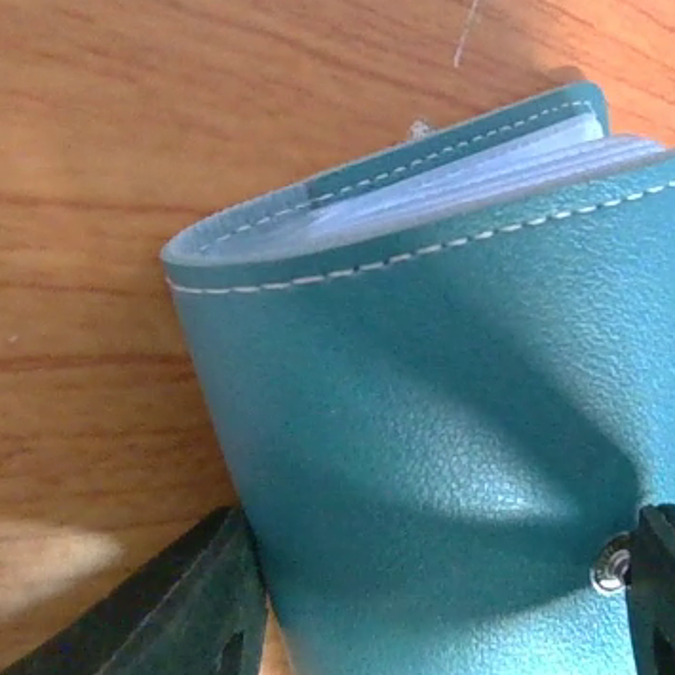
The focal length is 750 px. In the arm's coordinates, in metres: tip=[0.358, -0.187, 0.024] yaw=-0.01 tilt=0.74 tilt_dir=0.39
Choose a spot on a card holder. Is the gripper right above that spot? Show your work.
Card holder: pixel (476, 411)
Spot straight below the gripper: (441, 552)
Error right in the picture ≈ -0.004 m
Error up in the picture ≈ 0.023 m
Picture right, in the arm's axes = (cos(yaw), sin(yaw)) = (cos(-0.01), sin(-0.01)) = (1.000, -0.010)
Picture up, in the arm's axes = (-sin(yaw), cos(yaw)) = (0.010, 1.000)
Move = error right * picture right + error up * picture up = -0.004 * (1.000, -0.010) + 0.023 * (0.010, 1.000) = (-0.004, 0.023) m
Target = tip + move = (0.358, -0.187) + (-0.004, 0.023) = (0.354, -0.164) m
Length of the move = sqrt((-0.004)^2 + 0.023^2) = 0.023 m
Lined up (within 0.02 m)? 0.023 >= 0.02, so no
